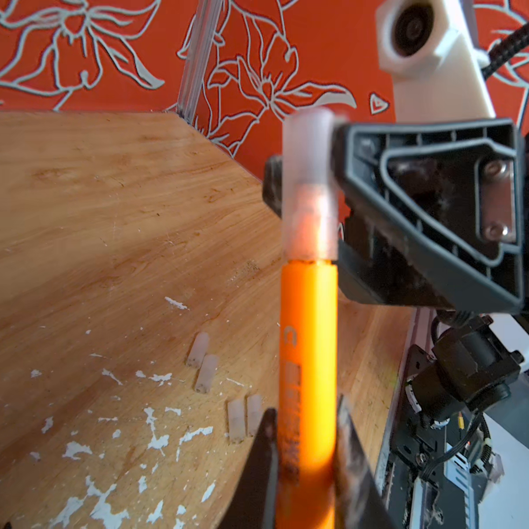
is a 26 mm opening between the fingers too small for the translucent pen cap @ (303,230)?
nope

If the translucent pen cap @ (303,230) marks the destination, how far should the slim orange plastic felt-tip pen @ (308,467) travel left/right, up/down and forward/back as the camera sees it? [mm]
1 to the left, then 52 up, then 1 forward

